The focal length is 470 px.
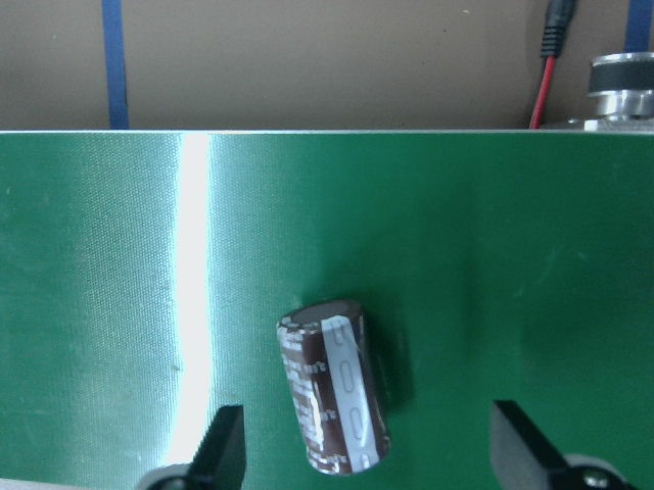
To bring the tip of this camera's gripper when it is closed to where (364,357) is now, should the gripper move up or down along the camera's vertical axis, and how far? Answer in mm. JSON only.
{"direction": "up", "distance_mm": 20}

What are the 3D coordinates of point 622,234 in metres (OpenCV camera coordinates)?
(0.097, -0.003, 0.158)

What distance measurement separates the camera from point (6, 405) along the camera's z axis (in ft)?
0.66

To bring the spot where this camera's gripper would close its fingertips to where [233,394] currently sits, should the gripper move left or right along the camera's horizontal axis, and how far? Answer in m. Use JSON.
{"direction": "left", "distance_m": 0.050}

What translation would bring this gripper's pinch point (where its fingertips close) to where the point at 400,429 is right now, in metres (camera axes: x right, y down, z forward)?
(0.015, 0.012, 0.021)

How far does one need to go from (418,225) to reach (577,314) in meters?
0.06

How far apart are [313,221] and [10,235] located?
4.79 inches

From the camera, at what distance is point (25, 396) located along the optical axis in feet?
0.65

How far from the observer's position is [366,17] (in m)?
0.21

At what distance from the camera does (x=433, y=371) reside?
0.17 metres

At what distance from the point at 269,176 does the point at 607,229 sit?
117mm

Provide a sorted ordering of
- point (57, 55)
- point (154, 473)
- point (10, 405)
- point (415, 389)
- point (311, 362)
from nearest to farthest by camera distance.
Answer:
point (154, 473)
point (311, 362)
point (415, 389)
point (10, 405)
point (57, 55)

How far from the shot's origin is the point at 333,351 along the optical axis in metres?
0.16

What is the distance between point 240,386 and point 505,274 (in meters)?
0.11

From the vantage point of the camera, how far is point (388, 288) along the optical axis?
172 mm

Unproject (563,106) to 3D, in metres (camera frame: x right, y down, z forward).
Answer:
(0.102, -0.060, 0.209)

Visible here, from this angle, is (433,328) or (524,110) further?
(524,110)

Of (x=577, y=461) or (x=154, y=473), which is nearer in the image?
(x=154, y=473)

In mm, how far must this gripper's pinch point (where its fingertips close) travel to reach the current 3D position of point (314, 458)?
25

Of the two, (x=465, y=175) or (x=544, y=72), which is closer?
(x=465, y=175)

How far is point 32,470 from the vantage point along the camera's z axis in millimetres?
203

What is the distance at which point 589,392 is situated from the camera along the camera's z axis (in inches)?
6.65

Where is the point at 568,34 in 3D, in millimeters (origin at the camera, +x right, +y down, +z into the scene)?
(102, -91, 205)

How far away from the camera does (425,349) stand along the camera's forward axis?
174mm

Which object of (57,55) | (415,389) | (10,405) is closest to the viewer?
(415,389)

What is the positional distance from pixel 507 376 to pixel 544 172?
74 millimetres

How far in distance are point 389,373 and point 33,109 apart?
0.22 metres
